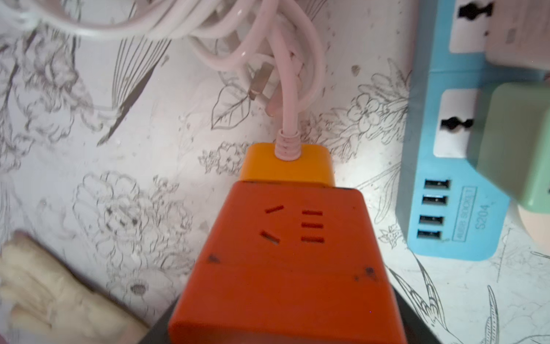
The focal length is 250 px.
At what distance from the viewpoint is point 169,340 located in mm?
71

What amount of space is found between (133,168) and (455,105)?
0.249 m

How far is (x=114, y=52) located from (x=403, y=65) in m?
0.211

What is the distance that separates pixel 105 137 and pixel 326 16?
21.0 cm

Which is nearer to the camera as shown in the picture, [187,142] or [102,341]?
[187,142]

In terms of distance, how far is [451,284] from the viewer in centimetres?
19.1

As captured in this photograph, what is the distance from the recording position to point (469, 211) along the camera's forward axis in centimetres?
13.7

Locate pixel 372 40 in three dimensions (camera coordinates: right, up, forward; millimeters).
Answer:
(60, 75, 143)

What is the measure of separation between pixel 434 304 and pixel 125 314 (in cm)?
32.3

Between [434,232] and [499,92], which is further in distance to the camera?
[434,232]

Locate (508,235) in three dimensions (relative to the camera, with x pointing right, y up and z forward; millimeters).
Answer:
(161, -40, 166)

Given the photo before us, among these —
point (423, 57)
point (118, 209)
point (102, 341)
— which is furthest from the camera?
point (102, 341)

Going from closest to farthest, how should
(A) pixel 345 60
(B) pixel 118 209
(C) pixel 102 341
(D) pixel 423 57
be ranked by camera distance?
(D) pixel 423 57
(A) pixel 345 60
(B) pixel 118 209
(C) pixel 102 341

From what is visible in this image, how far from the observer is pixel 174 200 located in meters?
0.233

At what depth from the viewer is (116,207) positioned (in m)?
0.256

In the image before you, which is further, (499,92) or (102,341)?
(102,341)

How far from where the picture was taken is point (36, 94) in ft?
0.752

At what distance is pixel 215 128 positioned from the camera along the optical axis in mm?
194

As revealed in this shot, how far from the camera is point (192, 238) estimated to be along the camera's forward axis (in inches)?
9.64

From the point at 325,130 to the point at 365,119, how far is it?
0.028 m

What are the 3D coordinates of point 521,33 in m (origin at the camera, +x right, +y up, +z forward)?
(0.091, 0.048, 0.083)

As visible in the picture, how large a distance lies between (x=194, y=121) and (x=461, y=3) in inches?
7.04

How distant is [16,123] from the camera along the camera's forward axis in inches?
9.84
